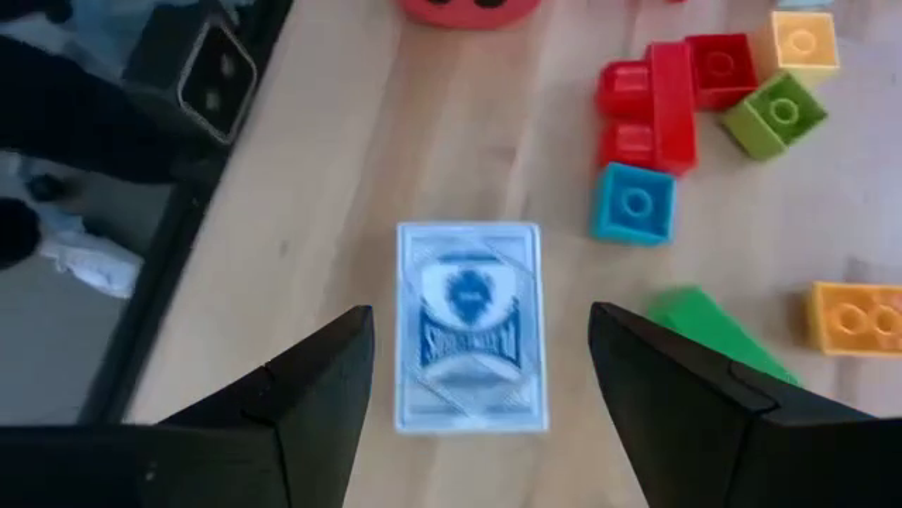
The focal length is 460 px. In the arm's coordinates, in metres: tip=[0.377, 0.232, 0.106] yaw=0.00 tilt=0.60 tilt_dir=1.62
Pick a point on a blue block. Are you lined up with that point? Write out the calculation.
Blue block: at (633, 202)
Going straight down, the gripper lands at: (479, 344)
Error right in the image ≈ 0.073 m
Error up in the image ≈ 0.065 m
Image right, in the arm's axes = (cos(yaw), sin(yaw)) = (cos(0.00), sin(0.00)) = (1.000, 0.000)
Image up, in the arm's axes = (-sin(yaw), cos(yaw)) = (0.000, 1.000)
Move = error right · image right + error up · image up = 0.073 · (1.000, 0.000) + 0.065 · (0.000, 1.000) = (0.073, 0.065) m
Target = tip + move = (0.377, 0.232) + (0.073, 0.065) = (0.450, 0.297) m
Length of the move = √(0.073² + 0.065²) = 0.098 m
Lined up (within 0.02 m)? 0.098 ≥ 0.02, so no
